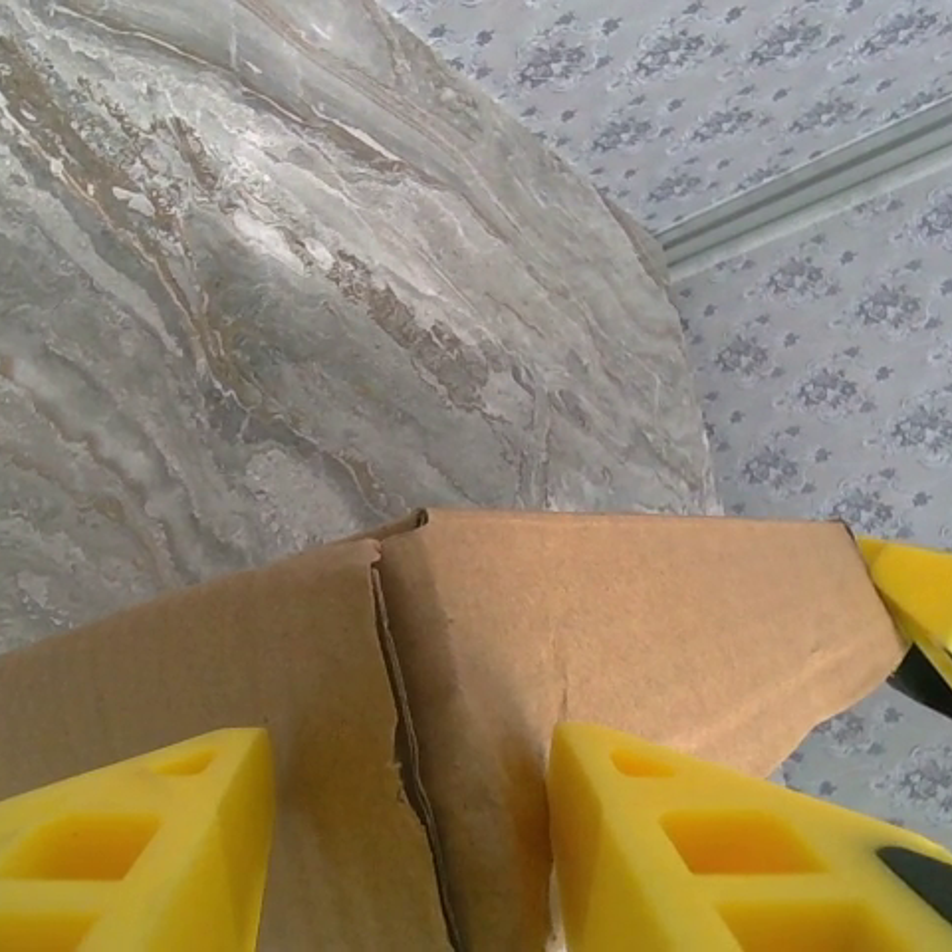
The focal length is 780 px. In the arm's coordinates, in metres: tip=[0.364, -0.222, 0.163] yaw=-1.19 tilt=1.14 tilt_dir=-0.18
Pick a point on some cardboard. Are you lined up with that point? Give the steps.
Cardboard: pixel (411, 659)
Spot straight below the gripper: (407, 770)
Error right in the picture ≈ -0.004 m
Error up in the picture ≈ 0.012 m
Picture right, in the arm's axes = (cos(yaw), sin(yaw)) = (cos(-1.19), sin(-1.19)) = (0.372, -0.928)
Picture up, in the arm's axes = (-sin(yaw), cos(yaw)) = (0.928, 0.372)
Move = error right · picture right + error up · picture up = -0.004 · (0.372, -0.928) + 0.012 · (0.928, 0.372) = (0.010, 0.008) m
Goal = tip + move = (0.364, -0.222) + (0.010, 0.008) = (0.374, -0.214) m
Length of the move = √(0.010² + 0.008²) = 0.013 m
Lined up (within 0.02 m)? 0.013 < 0.02, so yes
